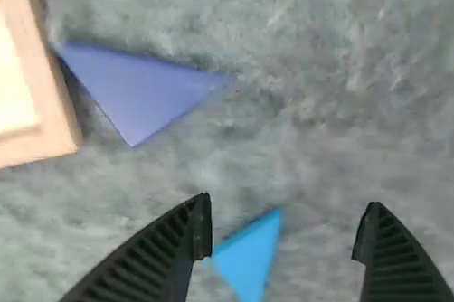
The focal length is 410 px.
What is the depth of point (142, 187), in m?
0.167
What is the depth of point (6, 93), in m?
0.156
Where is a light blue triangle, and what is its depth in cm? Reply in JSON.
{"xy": [242, 259], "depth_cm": 16.6}
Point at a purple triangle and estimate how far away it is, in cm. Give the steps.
Pixel: (142, 94)
Opposite edges: (129, 144), (148, 58)
Span in the image = √((148 - 129)² + (144 - 58)²) = 88 px
Actual span ≈ 3.3 cm
Depth = focal length · actual span / span in the image = 410 · 3.3 / 88 = 15.4 cm
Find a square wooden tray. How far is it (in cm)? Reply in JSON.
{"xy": [12, 116], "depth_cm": 15.8}
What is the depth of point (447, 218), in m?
0.167
